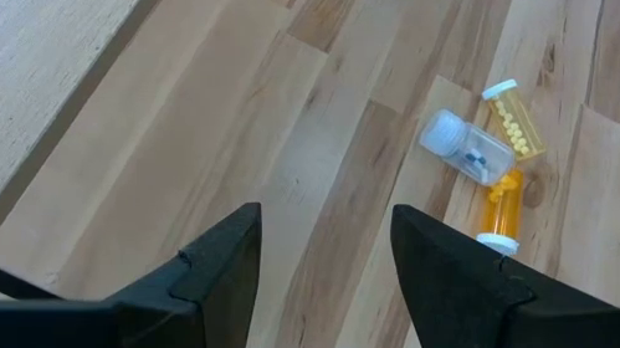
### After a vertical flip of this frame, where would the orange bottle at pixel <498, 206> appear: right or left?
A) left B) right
B

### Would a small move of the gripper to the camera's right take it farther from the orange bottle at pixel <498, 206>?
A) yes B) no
B

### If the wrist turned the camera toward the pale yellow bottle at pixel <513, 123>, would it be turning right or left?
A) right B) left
A

